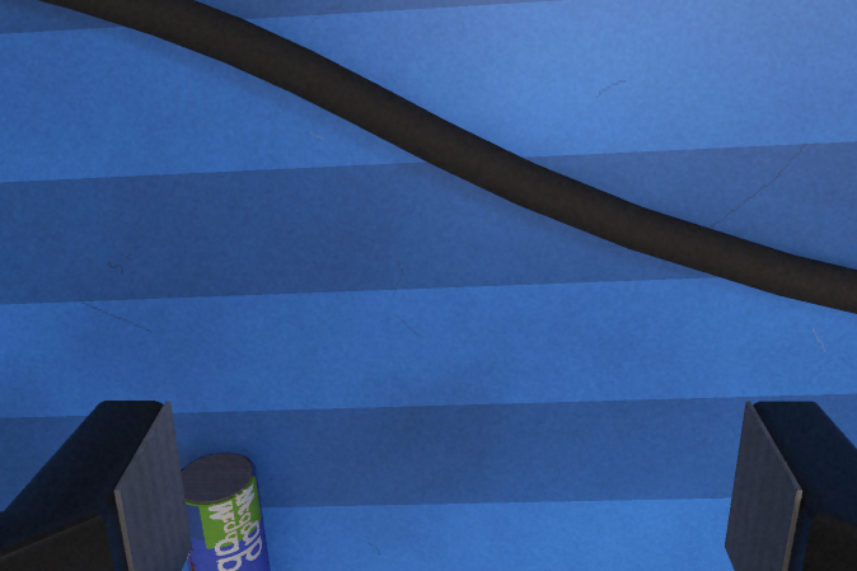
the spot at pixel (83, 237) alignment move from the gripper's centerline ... left: 6.2 centimeters, up: 1.3 centimeters
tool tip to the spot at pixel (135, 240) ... 7.0 centimeters
